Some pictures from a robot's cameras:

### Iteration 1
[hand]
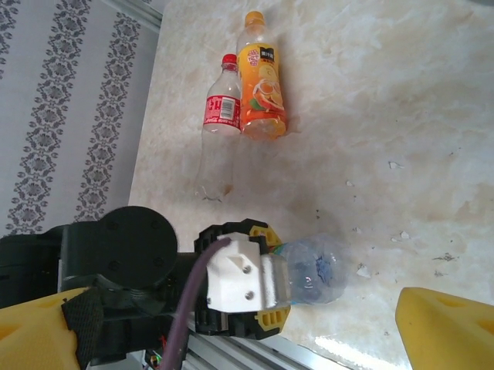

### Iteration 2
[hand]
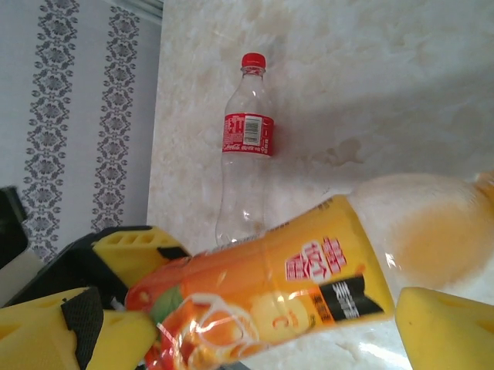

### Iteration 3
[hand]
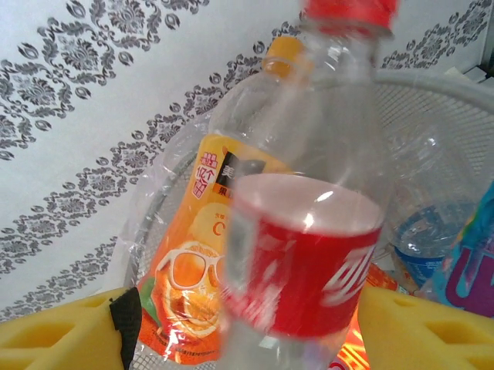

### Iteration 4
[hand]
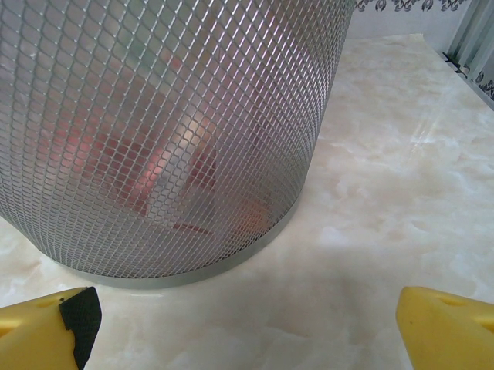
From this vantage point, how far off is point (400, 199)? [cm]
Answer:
22.4 cm
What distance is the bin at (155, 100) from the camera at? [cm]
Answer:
8.6 cm
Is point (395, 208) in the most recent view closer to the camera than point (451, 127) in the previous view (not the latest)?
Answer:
no
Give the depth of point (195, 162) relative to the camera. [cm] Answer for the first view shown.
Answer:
58.7 cm
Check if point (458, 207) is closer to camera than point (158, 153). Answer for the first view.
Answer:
yes
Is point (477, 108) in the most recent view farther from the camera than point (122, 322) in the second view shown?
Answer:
yes
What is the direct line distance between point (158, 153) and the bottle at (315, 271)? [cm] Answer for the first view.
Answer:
51.8 cm
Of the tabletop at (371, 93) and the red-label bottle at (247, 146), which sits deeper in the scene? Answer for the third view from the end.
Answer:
the red-label bottle
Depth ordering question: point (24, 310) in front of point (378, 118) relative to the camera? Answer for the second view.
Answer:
yes
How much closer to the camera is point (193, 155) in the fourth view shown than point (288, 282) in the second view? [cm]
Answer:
2.3 cm
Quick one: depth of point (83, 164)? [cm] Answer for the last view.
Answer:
10.3 cm
